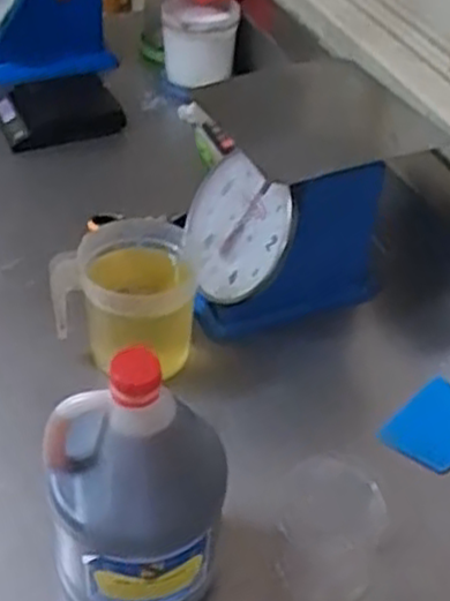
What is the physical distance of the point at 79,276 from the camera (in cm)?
92.8

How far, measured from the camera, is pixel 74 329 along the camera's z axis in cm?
103.3

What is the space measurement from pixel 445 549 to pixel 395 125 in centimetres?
55.4

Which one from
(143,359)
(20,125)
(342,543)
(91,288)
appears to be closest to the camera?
(143,359)

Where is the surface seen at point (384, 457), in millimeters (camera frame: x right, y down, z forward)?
(182, 180, 966)

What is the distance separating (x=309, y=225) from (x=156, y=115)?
599mm

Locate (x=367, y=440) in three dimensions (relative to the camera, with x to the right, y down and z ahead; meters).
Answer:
(0.164, 0.162, 0.977)

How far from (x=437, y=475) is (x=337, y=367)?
18.3 centimetres

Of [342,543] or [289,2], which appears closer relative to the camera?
[342,543]

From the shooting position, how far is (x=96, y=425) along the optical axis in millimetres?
689

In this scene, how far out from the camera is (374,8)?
1306 mm

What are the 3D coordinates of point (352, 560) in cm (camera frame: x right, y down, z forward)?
(11.7, 23.9, 77.2)

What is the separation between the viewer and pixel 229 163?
1106mm

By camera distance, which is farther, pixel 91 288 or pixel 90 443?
pixel 91 288

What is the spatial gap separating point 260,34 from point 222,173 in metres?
0.523

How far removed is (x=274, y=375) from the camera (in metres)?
1.050

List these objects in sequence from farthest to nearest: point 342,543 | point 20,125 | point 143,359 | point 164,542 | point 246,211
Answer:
1. point 20,125
2. point 246,211
3. point 342,543
4. point 164,542
5. point 143,359

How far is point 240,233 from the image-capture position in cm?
107.5

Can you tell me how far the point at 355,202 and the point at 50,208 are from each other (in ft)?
2.136

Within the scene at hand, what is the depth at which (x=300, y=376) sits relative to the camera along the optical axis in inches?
40.57

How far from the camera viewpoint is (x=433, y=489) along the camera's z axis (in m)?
0.947

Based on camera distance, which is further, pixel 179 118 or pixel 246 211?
pixel 179 118

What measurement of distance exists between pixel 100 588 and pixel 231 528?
0.475 ft
